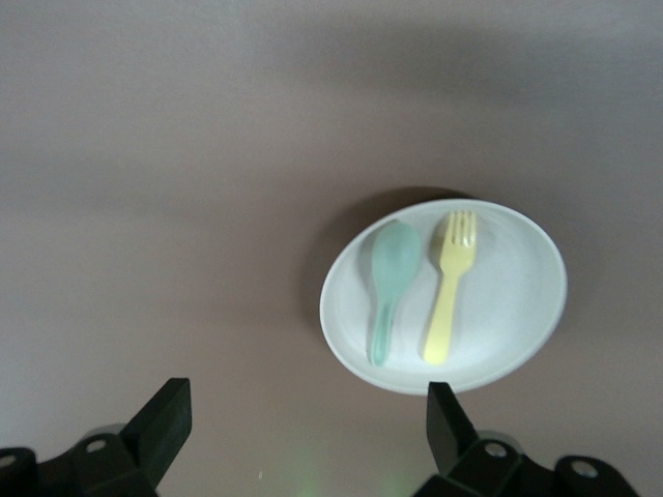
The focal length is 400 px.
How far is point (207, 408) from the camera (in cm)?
42.5
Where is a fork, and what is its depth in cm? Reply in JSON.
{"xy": [459, 245], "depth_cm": 31.3}
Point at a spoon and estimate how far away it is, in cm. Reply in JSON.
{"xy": [397, 245], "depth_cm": 30.2}
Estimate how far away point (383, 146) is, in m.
0.285
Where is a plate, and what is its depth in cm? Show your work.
Position in the image: (512, 294)
Opposite edges: (320, 308), (566, 285)
Size in the image = sqrt((566 - 320)^2 + (308 - 285)^2) = 247 px
True size ≈ 19.9 cm
Distance = focal length * true size / size in the image = 400 * 19.9 / 247 = 32.2 cm
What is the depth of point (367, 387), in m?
0.411
